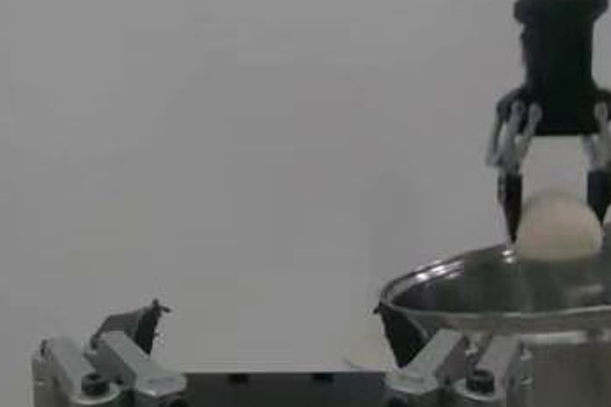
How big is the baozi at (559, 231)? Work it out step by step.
Real span ≈ 5.5 cm
Edge pixels: (559, 190), (559, 261)
Span in pixels = 261 - 190 = 71 px
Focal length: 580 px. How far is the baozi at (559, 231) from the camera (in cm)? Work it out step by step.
Distance = focal length × real span / span in pixels = 580 × 5.5 / 71 = 44.9 cm
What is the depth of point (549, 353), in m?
0.291
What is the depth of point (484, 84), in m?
0.715
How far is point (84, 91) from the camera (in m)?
0.684
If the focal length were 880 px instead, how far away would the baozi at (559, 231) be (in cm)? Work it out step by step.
Distance = focal length × real span / span in pixels = 880 × 5.5 / 71 = 68.2 cm
